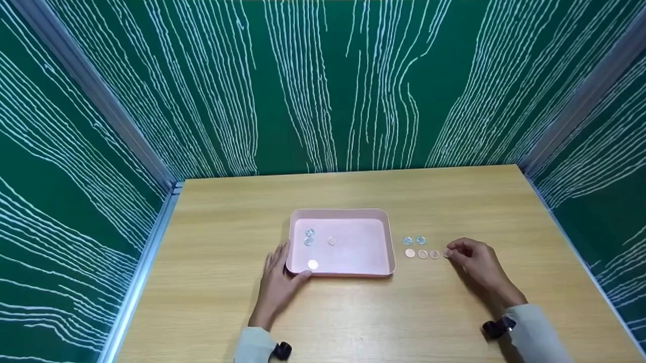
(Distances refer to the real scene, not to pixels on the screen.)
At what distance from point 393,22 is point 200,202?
0.714m

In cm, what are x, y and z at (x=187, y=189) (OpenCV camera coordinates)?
(-41.5, 2.0, 89.6)

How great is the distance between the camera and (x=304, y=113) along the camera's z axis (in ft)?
2.352

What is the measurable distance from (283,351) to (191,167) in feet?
2.070

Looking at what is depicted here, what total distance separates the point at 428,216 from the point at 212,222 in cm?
61.5

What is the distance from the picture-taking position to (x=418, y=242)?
2.344 feet

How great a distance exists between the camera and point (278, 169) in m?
0.909

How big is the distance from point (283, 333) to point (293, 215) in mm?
296

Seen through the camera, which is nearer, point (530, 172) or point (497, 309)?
point (497, 309)

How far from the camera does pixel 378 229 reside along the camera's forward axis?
0.739 meters

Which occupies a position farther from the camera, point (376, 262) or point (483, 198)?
point (483, 198)

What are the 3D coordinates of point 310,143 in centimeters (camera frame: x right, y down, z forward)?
(0.0, -12.1, 80.6)

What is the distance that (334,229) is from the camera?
0.749 metres

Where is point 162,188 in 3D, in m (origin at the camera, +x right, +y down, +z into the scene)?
(-0.514, 0.015, 0.921)

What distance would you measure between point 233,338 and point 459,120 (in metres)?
0.794

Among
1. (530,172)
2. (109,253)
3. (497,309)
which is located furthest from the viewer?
(530,172)

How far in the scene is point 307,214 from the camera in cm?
76.6

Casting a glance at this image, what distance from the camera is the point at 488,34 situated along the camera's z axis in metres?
0.560

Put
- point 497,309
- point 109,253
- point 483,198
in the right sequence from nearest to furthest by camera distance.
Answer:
point 497,309, point 109,253, point 483,198

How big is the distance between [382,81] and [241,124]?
394mm

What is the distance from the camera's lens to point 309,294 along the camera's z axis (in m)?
0.647

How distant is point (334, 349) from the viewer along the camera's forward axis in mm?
569
